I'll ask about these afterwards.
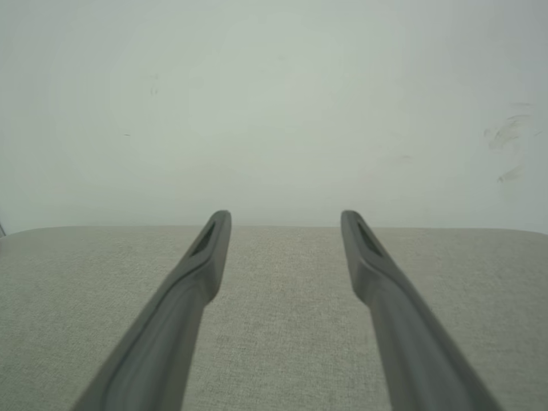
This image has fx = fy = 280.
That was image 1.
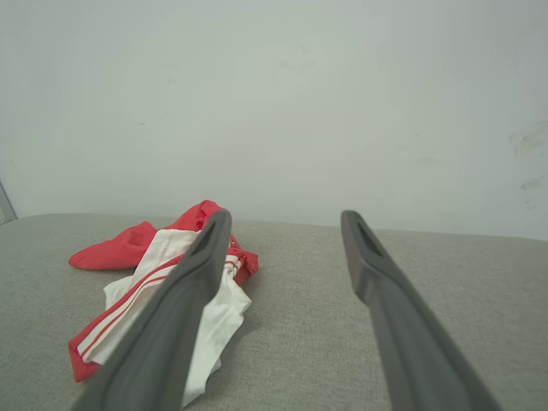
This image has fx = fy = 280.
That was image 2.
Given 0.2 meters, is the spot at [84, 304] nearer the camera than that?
No.
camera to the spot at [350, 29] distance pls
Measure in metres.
Around 0.510 meters.
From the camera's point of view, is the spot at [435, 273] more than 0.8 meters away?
No.
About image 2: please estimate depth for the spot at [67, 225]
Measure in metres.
0.554 meters or so.
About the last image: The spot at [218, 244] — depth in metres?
Roughly 0.094 meters.
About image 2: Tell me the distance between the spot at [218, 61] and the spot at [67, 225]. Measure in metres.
approx 0.455 meters
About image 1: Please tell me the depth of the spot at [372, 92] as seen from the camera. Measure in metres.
0.553 meters from the camera.
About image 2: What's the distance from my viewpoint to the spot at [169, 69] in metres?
It's roughly 0.628 meters from the lens.
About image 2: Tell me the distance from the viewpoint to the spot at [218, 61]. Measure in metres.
I'd estimate 0.594 meters.
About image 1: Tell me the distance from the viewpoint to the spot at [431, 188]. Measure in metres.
Around 0.602 meters.
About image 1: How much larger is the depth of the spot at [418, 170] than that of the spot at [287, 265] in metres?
About 0.219 meters further away.
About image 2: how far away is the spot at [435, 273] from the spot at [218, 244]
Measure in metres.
Roughly 0.327 meters in a straight line.
